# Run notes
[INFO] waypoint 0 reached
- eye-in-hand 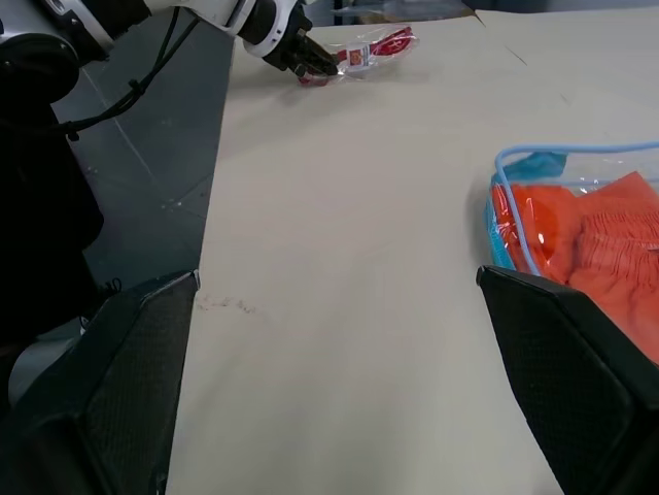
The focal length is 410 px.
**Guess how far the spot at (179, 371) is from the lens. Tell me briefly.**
The camera is 86 millimeters from the spot at (179, 371).

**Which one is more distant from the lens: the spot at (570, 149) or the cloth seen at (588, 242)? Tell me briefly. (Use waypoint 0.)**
It would be the spot at (570, 149).

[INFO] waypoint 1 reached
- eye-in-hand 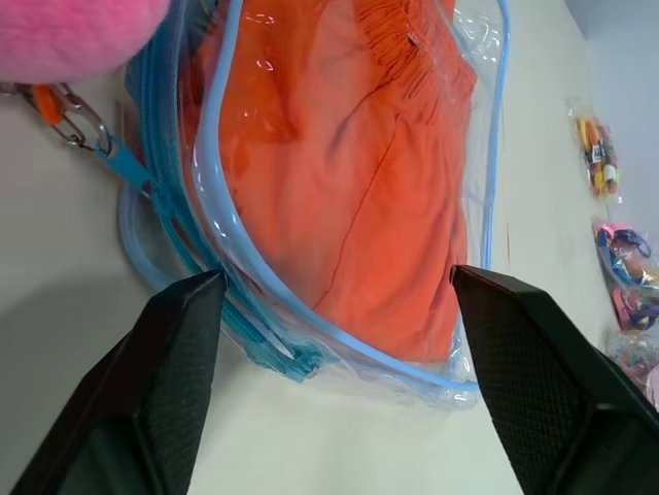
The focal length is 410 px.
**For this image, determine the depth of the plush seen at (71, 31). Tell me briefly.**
Estimated at 66 millimeters.

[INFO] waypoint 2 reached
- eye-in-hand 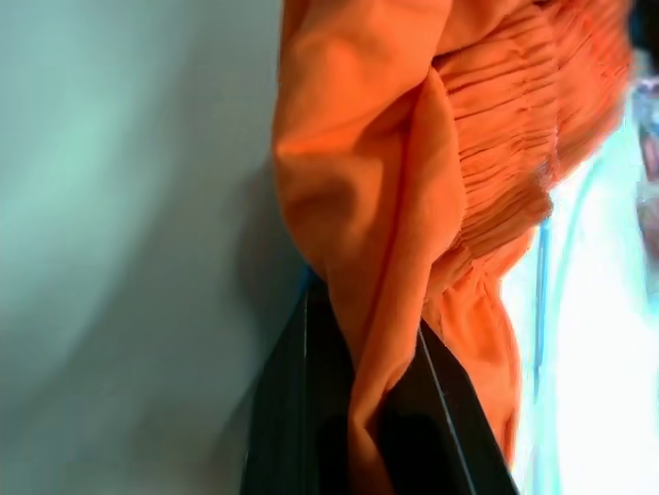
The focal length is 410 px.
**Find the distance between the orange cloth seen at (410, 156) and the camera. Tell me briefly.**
Estimated at 69 millimeters.

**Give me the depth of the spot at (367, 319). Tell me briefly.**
About 64 millimeters from the camera.

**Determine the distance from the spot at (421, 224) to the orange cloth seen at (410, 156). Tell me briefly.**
13 millimeters

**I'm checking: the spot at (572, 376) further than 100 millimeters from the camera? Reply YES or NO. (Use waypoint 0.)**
NO

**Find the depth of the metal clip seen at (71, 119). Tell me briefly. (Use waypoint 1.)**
Close to 106 millimeters.

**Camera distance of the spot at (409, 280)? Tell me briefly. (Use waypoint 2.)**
I'd estimate 61 millimeters.

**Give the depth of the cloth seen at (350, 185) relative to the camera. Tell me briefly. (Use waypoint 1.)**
151 millimeters or so.

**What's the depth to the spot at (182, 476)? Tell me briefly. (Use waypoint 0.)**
Depth: 195 millimeters.

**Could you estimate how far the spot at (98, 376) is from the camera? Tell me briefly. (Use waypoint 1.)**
About 62 millimeters.

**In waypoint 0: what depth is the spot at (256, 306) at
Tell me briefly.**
It's roughly 266 millimeters from the lens.

